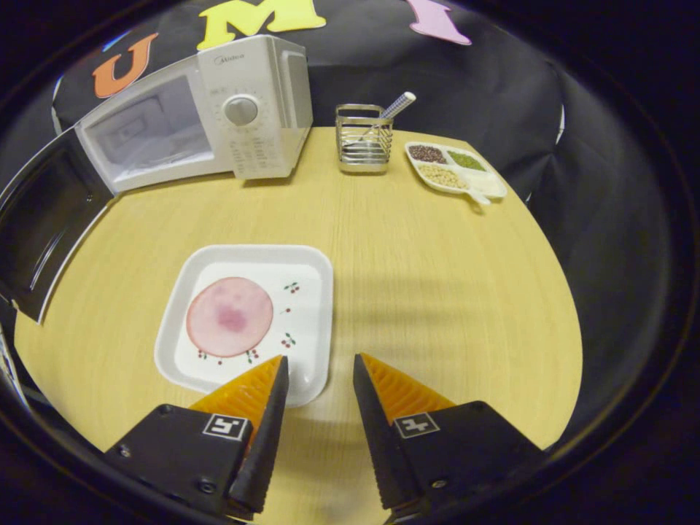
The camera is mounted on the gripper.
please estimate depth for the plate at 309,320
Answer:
around 18.9 cm
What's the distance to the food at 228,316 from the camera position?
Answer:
around 18.0 cm
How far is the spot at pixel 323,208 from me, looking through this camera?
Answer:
around 27.5 cm
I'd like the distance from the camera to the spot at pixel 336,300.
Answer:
around 20.2 cm
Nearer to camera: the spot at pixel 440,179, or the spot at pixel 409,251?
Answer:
the spot at pixel 409,251
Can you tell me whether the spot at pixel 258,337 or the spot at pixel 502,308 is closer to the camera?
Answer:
the spot at pixel 258,337
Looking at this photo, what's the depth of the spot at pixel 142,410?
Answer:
around 10.7 cm
